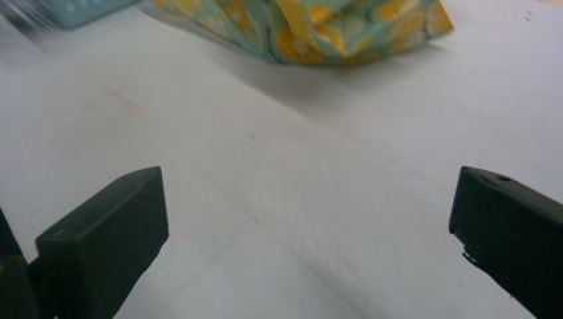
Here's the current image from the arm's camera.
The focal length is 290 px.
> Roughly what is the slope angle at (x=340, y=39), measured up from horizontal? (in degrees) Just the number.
37
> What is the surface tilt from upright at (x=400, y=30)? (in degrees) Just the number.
9
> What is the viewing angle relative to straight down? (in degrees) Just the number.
38
